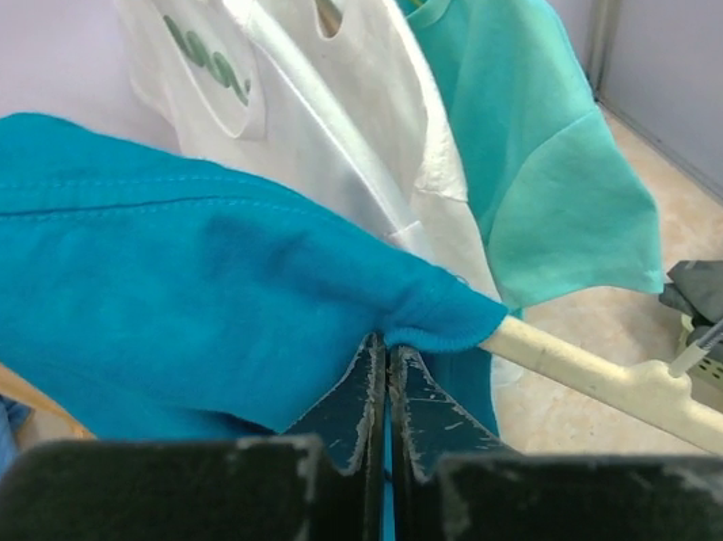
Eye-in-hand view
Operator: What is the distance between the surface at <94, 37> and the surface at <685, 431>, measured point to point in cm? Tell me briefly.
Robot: 67.6 centimeters
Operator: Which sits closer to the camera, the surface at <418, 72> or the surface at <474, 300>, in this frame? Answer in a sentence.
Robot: The surface at <474, 300> is closer.
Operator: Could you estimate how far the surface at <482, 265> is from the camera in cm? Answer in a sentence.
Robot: That's 34.7 centimeters.
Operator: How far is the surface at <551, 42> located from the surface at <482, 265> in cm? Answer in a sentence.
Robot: That's roughly 13.8 centimeters.
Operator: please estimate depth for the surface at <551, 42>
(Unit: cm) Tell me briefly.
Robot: Around 28.2 centimeters.
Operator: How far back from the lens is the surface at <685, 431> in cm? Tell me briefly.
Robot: About 12.6 centimeters.
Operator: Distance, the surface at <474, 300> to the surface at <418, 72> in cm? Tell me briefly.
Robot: About 19.9 centimeters, straight-line.
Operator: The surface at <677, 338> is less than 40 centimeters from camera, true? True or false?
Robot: False.
